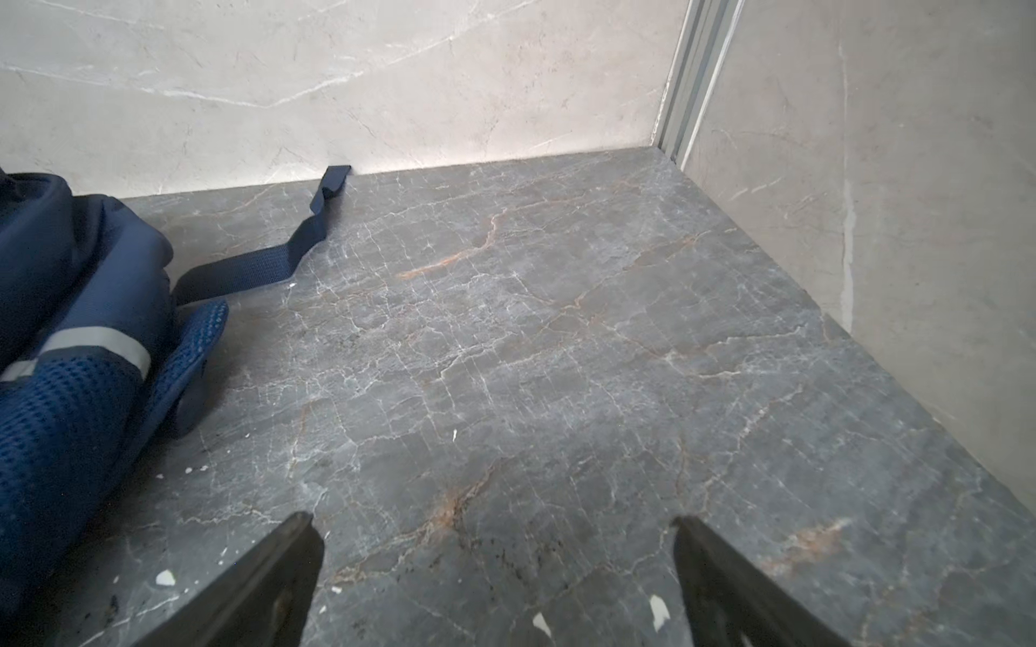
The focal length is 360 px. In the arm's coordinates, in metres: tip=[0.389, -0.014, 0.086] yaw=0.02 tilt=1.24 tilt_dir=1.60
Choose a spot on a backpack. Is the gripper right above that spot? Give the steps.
Backpack: at (73, 291)
Where the gripper would land: (507, 596)
Error right in the picture ≈ -0.215 m
Error up in the picture ≈ 0.103 m
Picture right, in the arm's axes = (cos(yaw), sin(yaw)) = (cos(0.02), sin(0.02)) = (1.000, 0.020)
Picture up, in the arm's axes = (-sin(yaw), cos(yaw)) = (-0.020, 1.000)
Move = error right * picture right + error up * picture up = -0.215 * (1.000, 0.020) + 0.103 * (-0.020, 1.000) = (-0.217, 0.099) m
Goal = tip + move = (0.389, -0.014) + (-0.217, 0.099) = (0.172, 0.085) m
Length of the move = sqrt((-0.217)^2 + 0.099^2) = 0.239 m
Lined up (within 0.02 m)? 0.239 >= 0.02, so no
